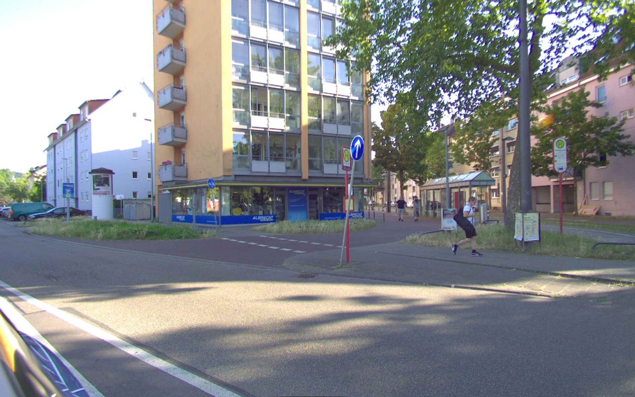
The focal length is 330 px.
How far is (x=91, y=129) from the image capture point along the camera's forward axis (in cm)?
4239

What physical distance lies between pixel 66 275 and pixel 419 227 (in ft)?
53.8

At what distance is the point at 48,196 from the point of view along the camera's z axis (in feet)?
215

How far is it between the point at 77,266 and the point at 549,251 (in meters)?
13.3

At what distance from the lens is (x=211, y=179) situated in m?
18.5

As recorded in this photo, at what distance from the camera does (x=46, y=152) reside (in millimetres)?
65552

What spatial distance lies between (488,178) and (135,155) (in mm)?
44102

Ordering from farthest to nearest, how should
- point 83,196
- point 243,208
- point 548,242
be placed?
point 83,196
point 243,208
point 548,242

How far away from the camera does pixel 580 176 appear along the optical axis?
101 feet

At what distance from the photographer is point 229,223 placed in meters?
20.8

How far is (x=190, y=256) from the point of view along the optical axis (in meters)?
10.4

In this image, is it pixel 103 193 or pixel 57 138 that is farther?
pixel 57 138

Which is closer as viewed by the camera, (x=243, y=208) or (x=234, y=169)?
(x=234, y=169)

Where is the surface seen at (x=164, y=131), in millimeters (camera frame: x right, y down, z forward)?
(-10971, -4749, 24379)

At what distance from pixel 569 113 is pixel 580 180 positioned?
6750mm

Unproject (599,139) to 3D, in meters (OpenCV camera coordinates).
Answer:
(23.08, -4.50, 26.55)

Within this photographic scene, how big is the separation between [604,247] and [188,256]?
12.3 metres

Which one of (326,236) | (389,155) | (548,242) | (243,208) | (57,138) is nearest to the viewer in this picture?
(548,242)

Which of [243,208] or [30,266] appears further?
[243,208]

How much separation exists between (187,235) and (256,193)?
1265 cm

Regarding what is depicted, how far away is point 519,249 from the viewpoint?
406 inches

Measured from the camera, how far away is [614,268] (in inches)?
290

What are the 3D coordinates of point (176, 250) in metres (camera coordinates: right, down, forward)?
(-4.78, 1.83, 11.62)
